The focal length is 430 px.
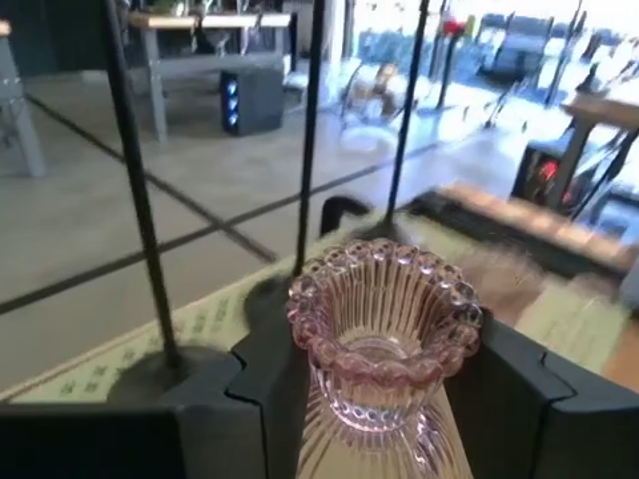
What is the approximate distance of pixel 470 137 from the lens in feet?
14.079

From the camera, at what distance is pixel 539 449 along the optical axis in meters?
0.058

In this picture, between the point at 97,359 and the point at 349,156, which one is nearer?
the point at 97,359

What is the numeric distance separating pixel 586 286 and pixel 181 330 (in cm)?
54.3

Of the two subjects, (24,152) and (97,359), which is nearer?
(97,359)

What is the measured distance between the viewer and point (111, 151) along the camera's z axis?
3375mm

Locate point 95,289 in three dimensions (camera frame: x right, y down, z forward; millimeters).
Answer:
(-978, 218, 1914)

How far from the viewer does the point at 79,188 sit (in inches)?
109.19

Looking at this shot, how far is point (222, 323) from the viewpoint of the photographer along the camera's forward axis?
0.931ft

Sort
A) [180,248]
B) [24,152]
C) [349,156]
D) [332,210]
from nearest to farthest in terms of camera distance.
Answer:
[332,210] → [180,248] → [24,152] → [349,156]

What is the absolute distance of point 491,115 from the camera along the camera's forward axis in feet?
14.939

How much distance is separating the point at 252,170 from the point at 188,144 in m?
0.771

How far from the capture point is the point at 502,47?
4256 mm

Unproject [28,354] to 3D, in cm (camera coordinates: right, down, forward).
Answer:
(-104.1, 41.3, 157.1)

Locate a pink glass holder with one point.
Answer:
(382,338)

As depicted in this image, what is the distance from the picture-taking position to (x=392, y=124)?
4513 mm

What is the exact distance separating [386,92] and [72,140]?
2.947 metres

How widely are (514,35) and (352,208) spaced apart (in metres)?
4.395
